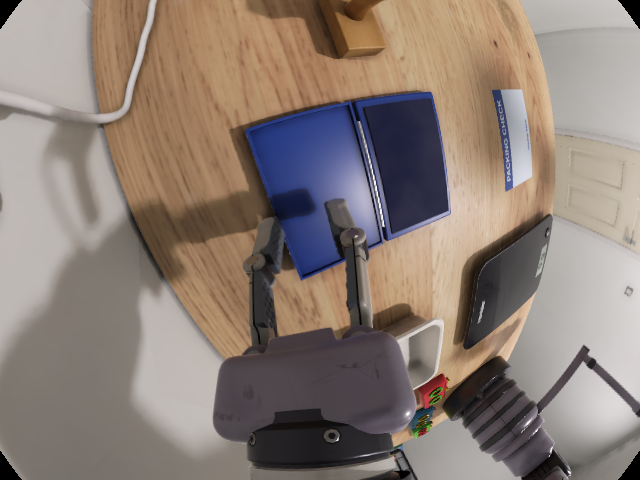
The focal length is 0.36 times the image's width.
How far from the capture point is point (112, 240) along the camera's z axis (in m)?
0.108

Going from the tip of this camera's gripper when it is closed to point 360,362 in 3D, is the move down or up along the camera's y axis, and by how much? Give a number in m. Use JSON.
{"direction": "down", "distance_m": 0.033}

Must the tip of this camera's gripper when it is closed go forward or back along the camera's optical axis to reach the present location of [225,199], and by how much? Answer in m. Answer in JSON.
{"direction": "forward", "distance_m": 0.019}

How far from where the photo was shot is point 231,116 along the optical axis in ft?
0.423

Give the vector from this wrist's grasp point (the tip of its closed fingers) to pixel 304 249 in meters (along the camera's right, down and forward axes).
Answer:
(-0.002, 0.010, 0.034)

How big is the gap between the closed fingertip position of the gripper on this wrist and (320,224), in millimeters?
33

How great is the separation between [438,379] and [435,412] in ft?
0.785

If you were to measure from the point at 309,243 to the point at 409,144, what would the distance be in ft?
0.343

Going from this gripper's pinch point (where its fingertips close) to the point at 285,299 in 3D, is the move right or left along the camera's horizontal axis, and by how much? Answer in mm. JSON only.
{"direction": "left", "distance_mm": 20}

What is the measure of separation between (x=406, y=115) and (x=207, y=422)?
0.904 ft

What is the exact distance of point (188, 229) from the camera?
0.148m

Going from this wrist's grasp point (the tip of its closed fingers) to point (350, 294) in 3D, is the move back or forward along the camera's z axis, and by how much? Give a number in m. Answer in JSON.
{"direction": "back", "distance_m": 0.051}

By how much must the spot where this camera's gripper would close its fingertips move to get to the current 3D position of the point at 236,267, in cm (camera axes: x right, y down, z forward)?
(-5.5, 2.5, 3.8)

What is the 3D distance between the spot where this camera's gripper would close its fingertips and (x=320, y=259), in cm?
4.5

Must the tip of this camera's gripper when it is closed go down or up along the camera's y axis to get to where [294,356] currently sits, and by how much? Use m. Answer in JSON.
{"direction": "down", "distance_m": 0.034}

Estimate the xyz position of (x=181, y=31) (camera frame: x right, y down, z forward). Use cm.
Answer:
(-9.8, -14.7, 9.3)

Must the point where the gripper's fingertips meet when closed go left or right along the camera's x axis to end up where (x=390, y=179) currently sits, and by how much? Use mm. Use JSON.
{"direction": "right", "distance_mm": 60}

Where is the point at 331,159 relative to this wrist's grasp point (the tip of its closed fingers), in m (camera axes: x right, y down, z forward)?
(0.016, -0.050, 0.018)

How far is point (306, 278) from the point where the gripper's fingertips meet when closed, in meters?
0.065

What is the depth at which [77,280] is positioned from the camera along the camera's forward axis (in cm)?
7.0
